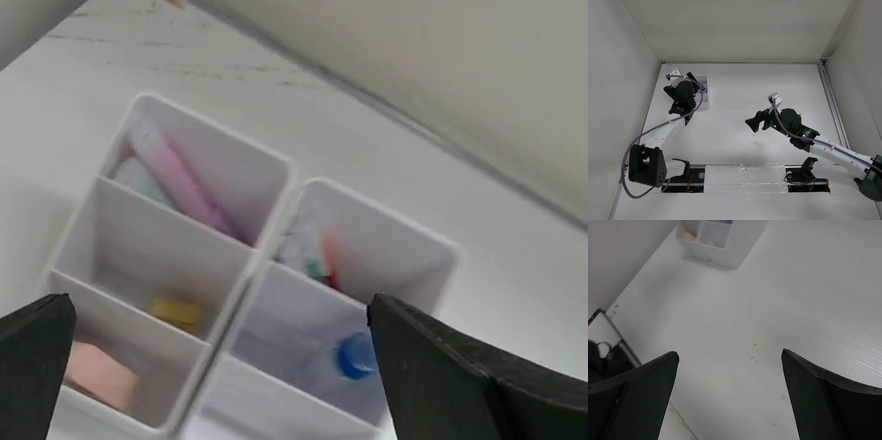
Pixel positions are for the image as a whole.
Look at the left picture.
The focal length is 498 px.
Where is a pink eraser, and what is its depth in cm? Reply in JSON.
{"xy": [100, 373], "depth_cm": 27.1}
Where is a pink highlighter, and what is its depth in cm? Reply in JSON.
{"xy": [176, 174], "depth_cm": 28.7}
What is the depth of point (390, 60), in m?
0.483
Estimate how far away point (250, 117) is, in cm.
45.2
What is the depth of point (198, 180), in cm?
30.5
